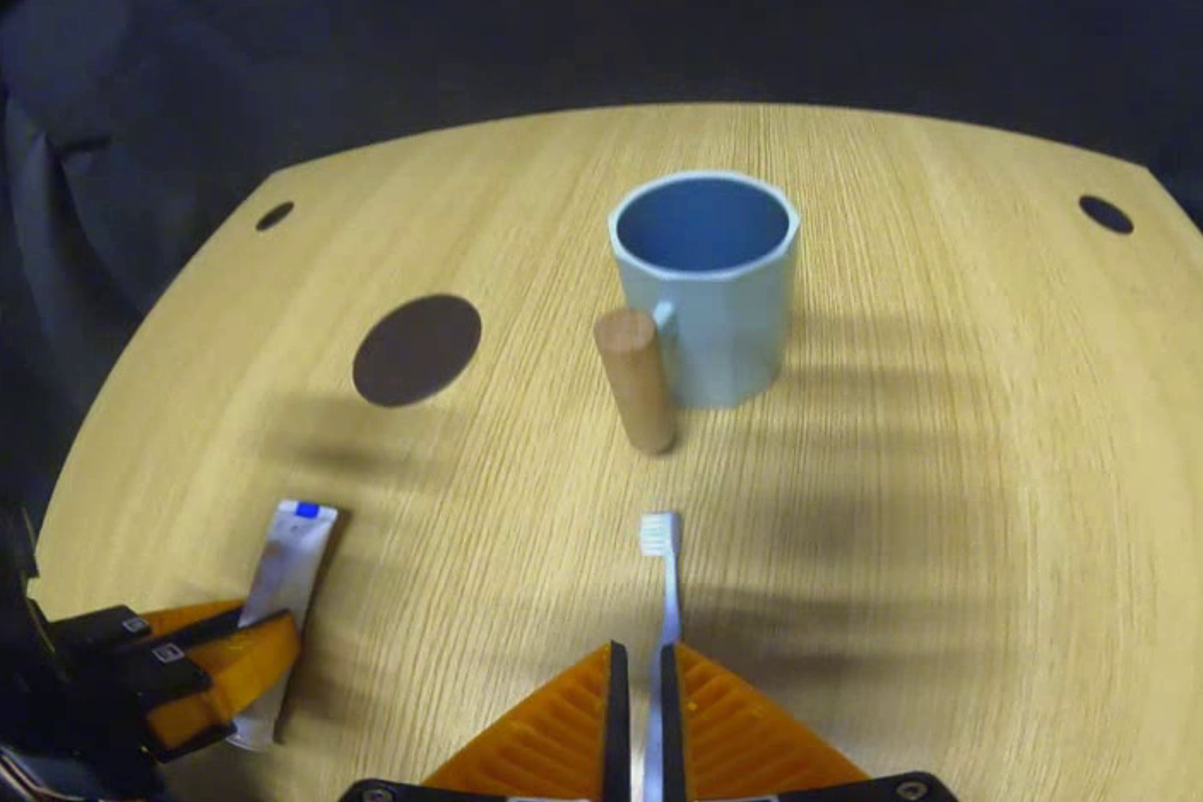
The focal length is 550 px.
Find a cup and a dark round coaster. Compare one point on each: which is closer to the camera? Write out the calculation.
Cup: at (707, 286), depth ≈ 19.7 cm
Dark round coaster: at (416, 349), depth ≈ 32.6 cm
Comparison: 19.7 < 32.6
Closer to the camera: cup
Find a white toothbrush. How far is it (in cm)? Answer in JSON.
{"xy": [663, 539], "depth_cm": 23.5}
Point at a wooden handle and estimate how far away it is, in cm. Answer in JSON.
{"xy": [635, 380], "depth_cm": 19.6}
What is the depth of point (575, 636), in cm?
22.1
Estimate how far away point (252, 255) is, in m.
0.453
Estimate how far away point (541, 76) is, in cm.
43.1
